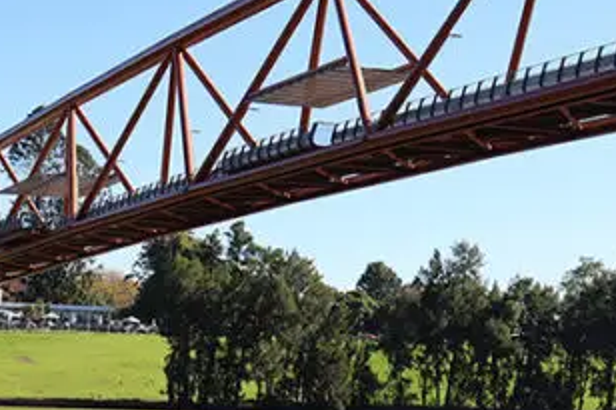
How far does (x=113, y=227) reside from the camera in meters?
66.9

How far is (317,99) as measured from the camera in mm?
51653

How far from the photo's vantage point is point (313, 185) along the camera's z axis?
175 ft

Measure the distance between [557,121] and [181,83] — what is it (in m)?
23.2

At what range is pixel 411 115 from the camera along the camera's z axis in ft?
147

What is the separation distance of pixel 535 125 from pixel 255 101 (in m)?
13.4

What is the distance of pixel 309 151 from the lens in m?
49.3

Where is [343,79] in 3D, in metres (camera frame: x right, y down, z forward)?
(1.15, -4.13, 49.85)

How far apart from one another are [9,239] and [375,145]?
3873 centimetres

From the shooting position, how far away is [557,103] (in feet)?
127

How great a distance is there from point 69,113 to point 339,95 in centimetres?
3049

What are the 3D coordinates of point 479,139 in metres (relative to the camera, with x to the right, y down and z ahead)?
(4.97, -1.92, 44.18)

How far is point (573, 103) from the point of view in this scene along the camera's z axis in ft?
127

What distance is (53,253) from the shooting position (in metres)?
79.2

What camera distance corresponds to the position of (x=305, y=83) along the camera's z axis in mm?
50544

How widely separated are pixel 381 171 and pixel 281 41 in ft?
21.7

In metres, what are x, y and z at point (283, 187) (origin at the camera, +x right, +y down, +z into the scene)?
(-0.89, -0.65, 54.52)
